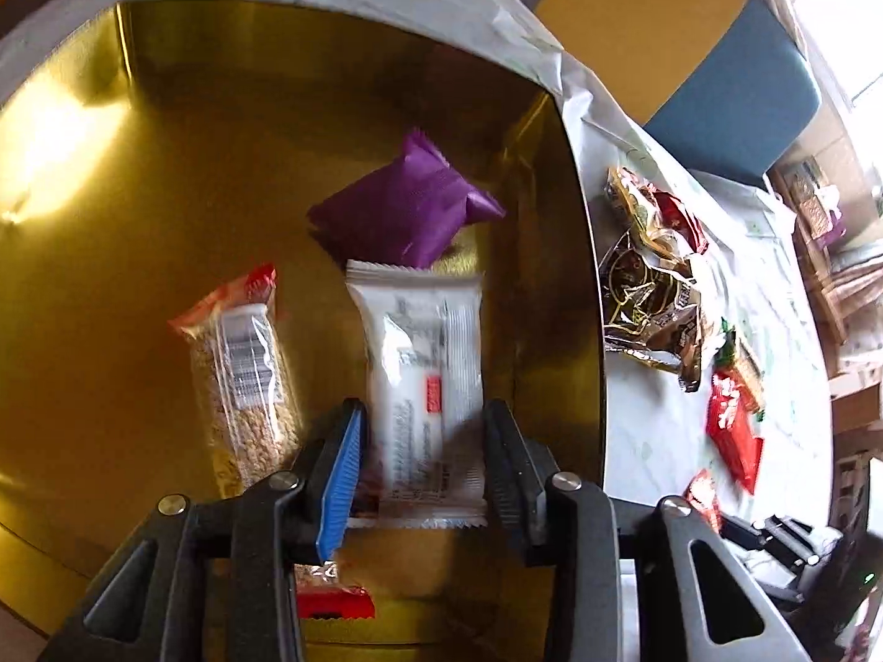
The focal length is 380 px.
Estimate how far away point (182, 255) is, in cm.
13.3
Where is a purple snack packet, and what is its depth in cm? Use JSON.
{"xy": [403, 213], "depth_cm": 13.6}
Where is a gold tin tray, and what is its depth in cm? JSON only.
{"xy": [165, 157], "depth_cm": 14.4}
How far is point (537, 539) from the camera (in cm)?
6.5
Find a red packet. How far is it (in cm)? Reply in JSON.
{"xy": [727, 426], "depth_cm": 21.2}
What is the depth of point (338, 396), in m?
0.137
